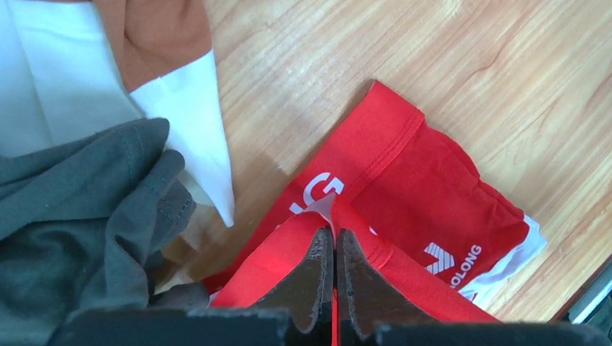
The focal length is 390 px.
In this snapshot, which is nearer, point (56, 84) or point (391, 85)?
point (56, 84)

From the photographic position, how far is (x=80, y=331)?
0.034m

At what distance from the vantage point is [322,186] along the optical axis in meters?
0.213

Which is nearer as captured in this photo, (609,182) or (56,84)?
(56,84)

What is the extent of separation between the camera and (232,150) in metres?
0.196

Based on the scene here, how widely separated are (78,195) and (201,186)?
0.060m

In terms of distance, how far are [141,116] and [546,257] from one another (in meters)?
0.315

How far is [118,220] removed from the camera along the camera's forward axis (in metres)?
0.134

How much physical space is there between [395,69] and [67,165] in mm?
158

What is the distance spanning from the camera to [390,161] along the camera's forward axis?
222 millimetres

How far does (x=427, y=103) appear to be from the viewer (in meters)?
0.223

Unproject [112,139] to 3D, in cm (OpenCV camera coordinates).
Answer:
(-6.1, -1.1, 13.0)

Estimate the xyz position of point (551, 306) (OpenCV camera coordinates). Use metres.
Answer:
(0.222, 0.122, 0.330)

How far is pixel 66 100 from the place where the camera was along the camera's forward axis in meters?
0.160

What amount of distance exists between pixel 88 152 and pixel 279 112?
92 millimetres

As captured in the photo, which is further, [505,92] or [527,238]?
[527,238]

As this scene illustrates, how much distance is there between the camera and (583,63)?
0.254 metres

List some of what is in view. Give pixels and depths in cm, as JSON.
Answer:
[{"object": "pale cloth", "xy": [59, 70], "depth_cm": 15.6}, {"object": "grey garment", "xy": [49, 205], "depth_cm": 12.9}, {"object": "brown garment", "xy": [143, 16], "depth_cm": 15.6}]
